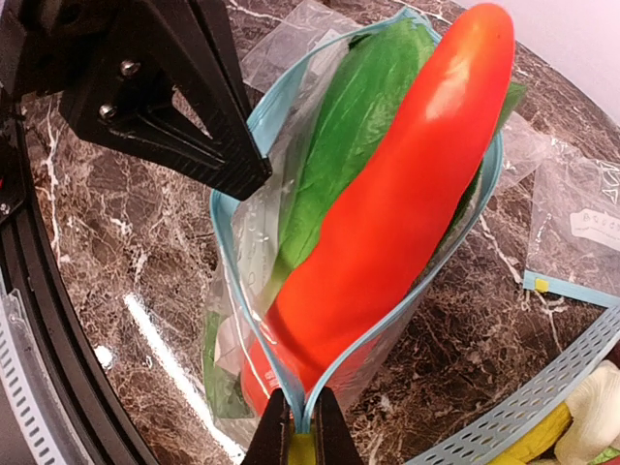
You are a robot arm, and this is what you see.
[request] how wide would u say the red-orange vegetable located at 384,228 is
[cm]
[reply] 2.6 cm.
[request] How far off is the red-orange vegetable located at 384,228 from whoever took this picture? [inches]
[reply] 3.1 in.
